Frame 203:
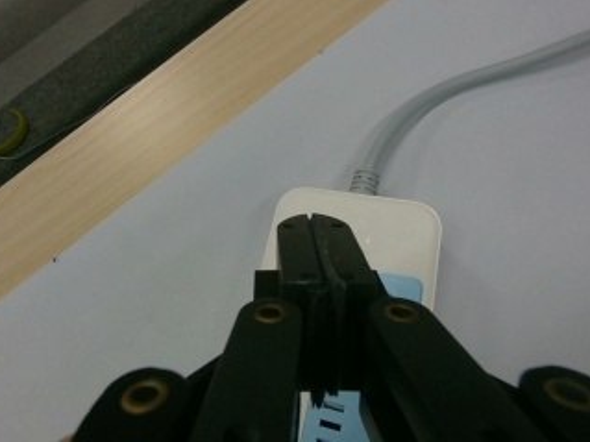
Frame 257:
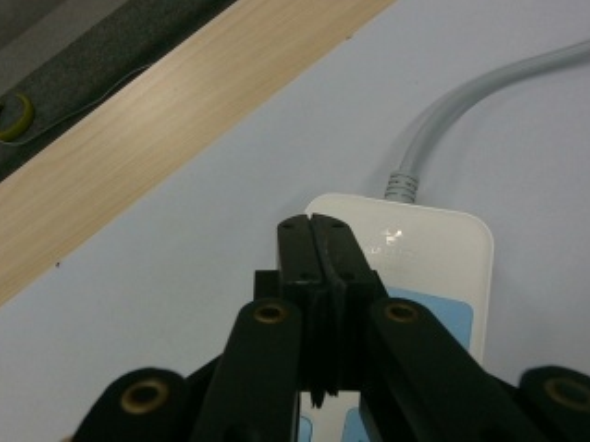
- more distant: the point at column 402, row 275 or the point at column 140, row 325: The point at column 140, row 325
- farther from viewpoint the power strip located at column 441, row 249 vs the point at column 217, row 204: The point at column 217, row 204
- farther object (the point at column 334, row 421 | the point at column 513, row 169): The point at column 513, row 169
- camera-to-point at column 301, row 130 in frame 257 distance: 214mm
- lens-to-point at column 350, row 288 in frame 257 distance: 79mm
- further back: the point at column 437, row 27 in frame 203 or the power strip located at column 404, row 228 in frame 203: The point at column 437, row 27 in frame 203
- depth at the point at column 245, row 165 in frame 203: 231mm
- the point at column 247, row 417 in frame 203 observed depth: 50mm
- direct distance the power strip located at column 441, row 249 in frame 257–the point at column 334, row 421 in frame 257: 71mm
